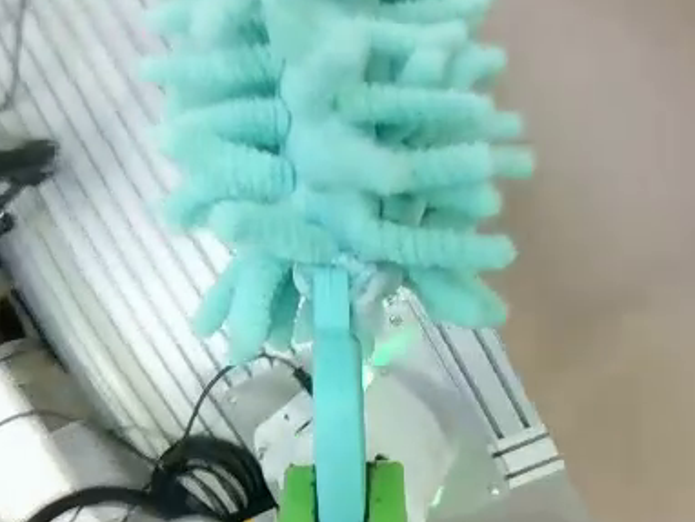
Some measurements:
What's the depth of the spot at [386, 160] in this frame in centimeters?
10.6 cm.
Work out how far the spot at [594, 375] is from the camera's viewpoint. In centimeters, please.
45.4 cm.
Depth reading at the spot at [191, 206] in centimeters?
11.7 cm.
Depth reading at the spot at [60, 326] in centimeters?
74.8 cm.
How far is the spot at [191, 206] located from the spot at [594, 375] in centimeters?
40.7 cm.
What's the depth of the spot at [361, 139] in this frame in centimeters?
10.7 cm.
What's the straight distance from the spot at [592, 111] over to the spot at [13, 186] in centimeters?
55.9 cm.
The spot at [592, 111] is how far from the camera in centimeters?
41.0 cm.
